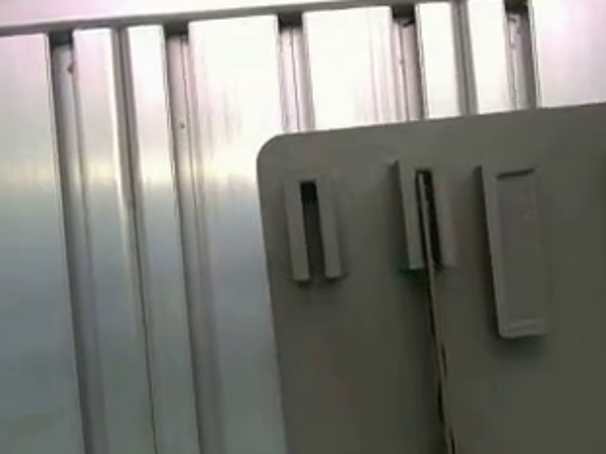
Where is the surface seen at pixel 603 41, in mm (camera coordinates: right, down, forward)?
(106, -65, 270)

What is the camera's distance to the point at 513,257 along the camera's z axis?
0.250 metres

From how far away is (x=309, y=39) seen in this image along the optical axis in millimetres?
272

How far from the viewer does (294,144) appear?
0.262m

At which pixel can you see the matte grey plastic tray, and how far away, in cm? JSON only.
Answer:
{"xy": [605, 427], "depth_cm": 25.6}

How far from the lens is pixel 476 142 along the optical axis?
261 millimetres

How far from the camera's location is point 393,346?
10.17 inches

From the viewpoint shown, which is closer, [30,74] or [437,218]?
[437,218]

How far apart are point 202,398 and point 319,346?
46 millimetres

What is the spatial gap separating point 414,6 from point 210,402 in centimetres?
15.7

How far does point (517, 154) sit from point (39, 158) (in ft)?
0.541

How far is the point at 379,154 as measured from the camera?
10.28 inches

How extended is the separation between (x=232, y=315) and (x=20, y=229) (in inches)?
3.13

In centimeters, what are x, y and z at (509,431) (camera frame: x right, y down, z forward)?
(7.1, 7.0, 25.6)

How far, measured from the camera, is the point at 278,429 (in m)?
0.264

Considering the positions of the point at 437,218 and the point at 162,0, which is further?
the point at 162,0

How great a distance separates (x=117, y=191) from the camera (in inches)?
10.67
